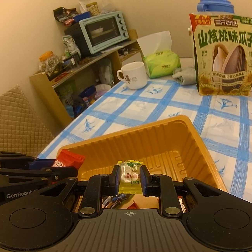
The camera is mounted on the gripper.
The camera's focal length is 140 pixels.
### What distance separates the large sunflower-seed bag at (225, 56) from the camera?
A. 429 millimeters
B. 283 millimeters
B. 283 millimeters

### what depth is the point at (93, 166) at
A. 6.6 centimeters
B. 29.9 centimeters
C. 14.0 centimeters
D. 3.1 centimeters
B. 29.9 centimeters

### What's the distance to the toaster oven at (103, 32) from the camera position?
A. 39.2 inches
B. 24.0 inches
A. 39.2 inches

